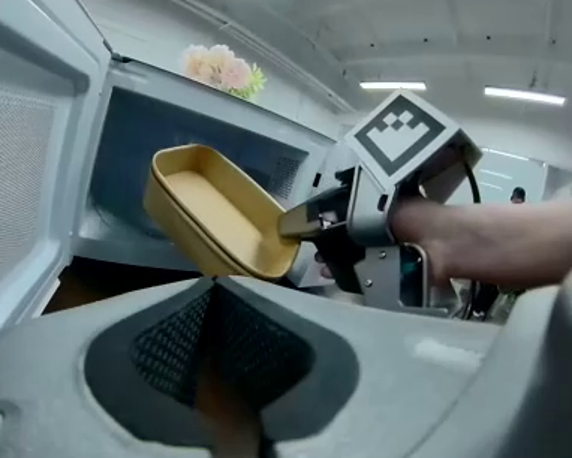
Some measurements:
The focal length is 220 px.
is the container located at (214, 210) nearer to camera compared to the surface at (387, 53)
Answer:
Yes
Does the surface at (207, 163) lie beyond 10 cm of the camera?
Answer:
Yes
